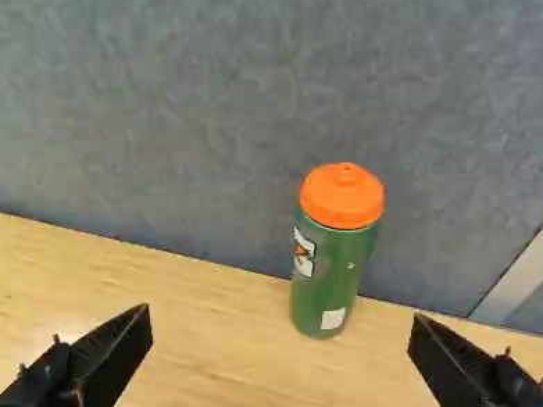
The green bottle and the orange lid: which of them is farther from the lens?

That would be the green bottle.

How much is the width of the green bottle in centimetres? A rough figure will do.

roughly 7 cm

